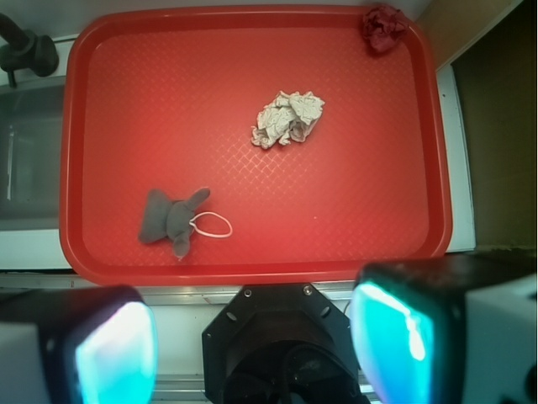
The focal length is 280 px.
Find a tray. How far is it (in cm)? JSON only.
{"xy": [152, 101], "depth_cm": 30.4}
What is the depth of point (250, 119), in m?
0.30
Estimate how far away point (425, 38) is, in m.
0.30
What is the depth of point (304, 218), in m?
0.30
